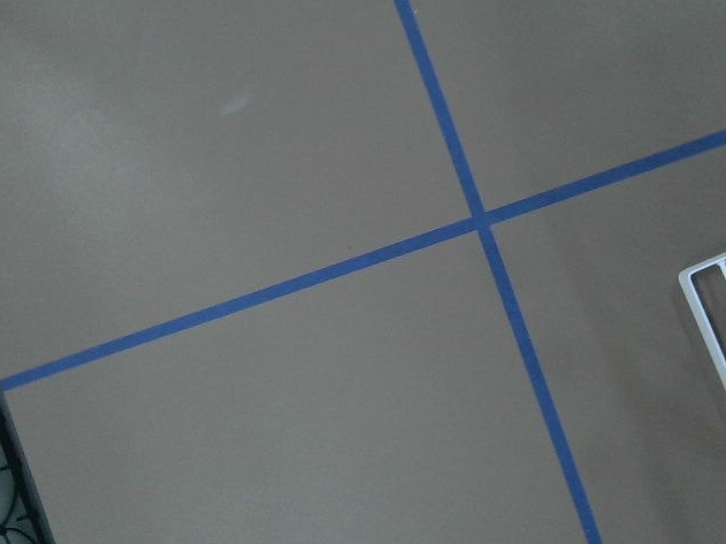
How far off is the point located at <710, 307> from whoever took this picture, in inches? -> 14.9 inches.
I'd like to know the distance between the point located at <710, 307> and point <703, 135>. Use inches. -> 4.9 inches.
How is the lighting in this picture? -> The lighting is rather dim, with a soft, faint sheen toward the upper left.
Estimate the distance that separates point <709, 368> and point <565, 315>. Use inches. -> 4.2 inches.
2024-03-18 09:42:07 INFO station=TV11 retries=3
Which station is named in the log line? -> The station in the log line is TV11.
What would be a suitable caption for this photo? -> Two blue lines cross on a plain surface, with objects partly visible at the edges.
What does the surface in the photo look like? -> It is a flat, smooth, grey-brown surface with a few small specks on it.
